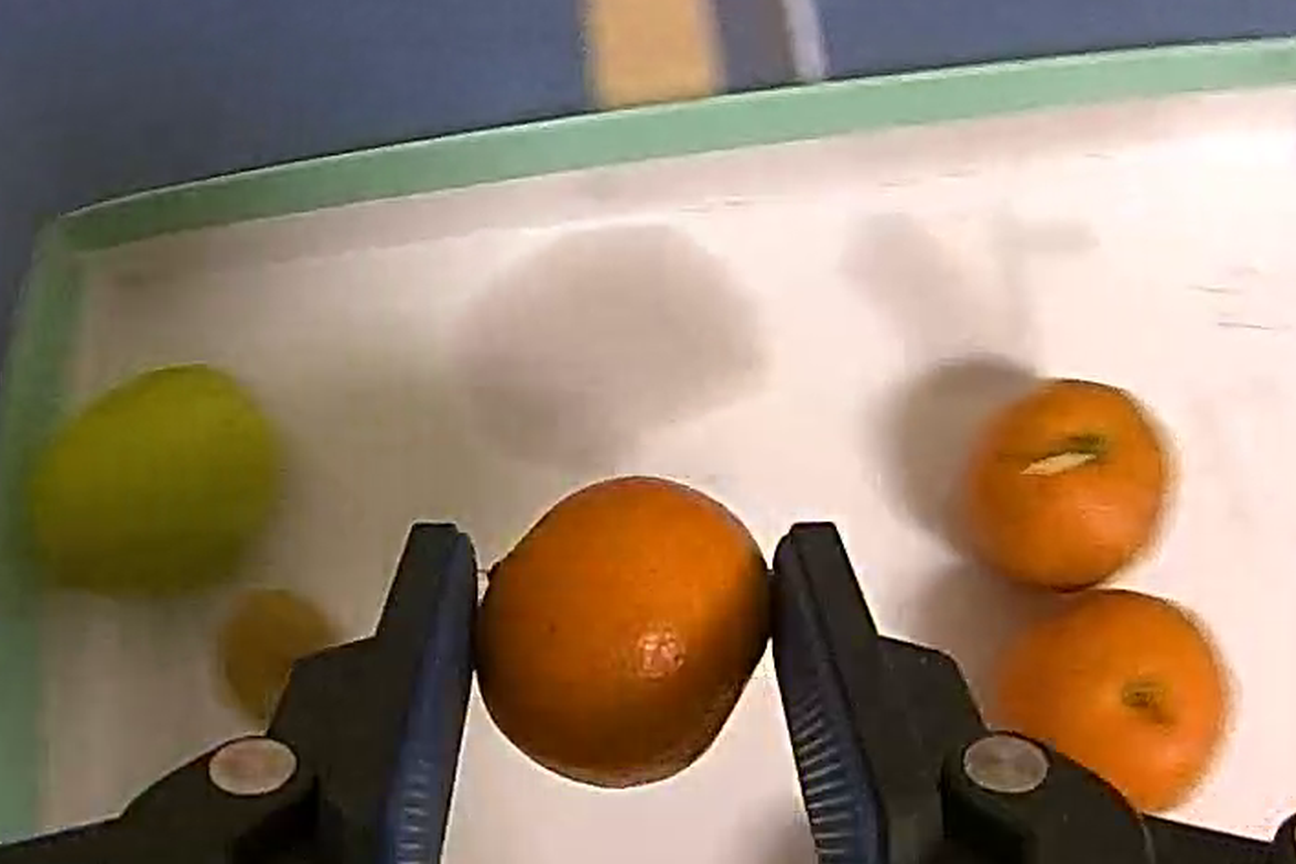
The orange near (621, 625) measures 2.7 centimeters across.
The z-distance from the camera to the orange near (621, 625) is 10.2 centimeters.
